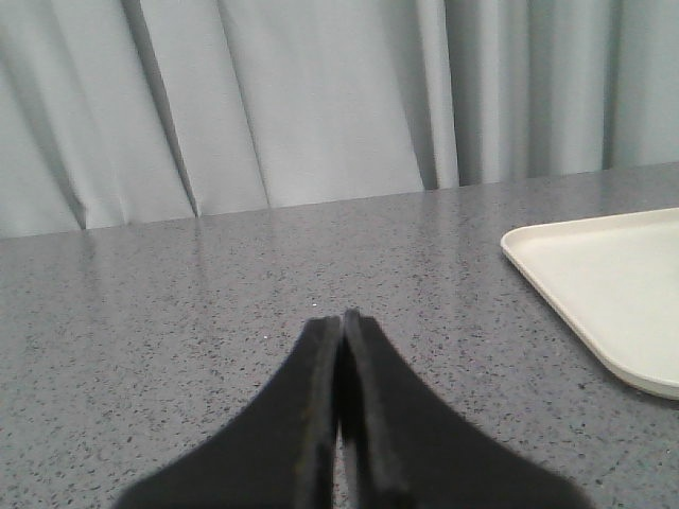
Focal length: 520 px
Of the table at 212,308 and the spot at 228,77, the camera is farther from the spot at 228,77.
Of the spot at 507,346 and the spot at 528,427, the camera is farther from the spot at 507,346.
Of the spot at 613,206 and the spot at 535,155, the camera is farther from the spot at 535,155.
